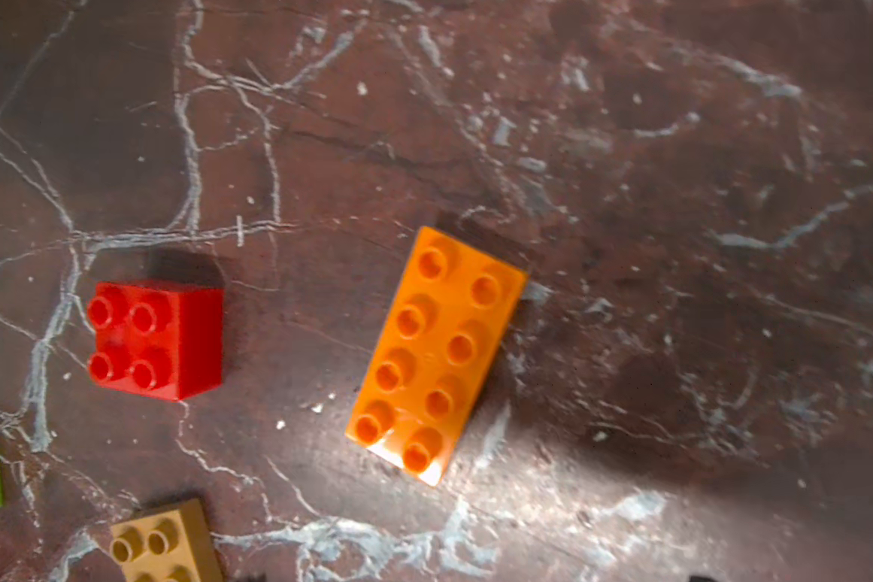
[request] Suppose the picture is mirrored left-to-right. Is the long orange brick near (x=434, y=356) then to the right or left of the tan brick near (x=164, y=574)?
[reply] left
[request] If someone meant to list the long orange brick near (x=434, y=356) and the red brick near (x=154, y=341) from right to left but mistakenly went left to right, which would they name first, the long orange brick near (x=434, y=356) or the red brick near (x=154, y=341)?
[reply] the red brick
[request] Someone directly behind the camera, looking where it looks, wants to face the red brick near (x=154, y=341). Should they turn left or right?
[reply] left
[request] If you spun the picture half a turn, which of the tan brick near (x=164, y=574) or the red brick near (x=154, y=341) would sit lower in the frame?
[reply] the red brick
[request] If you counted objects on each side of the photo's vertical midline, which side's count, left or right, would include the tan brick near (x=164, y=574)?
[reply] left
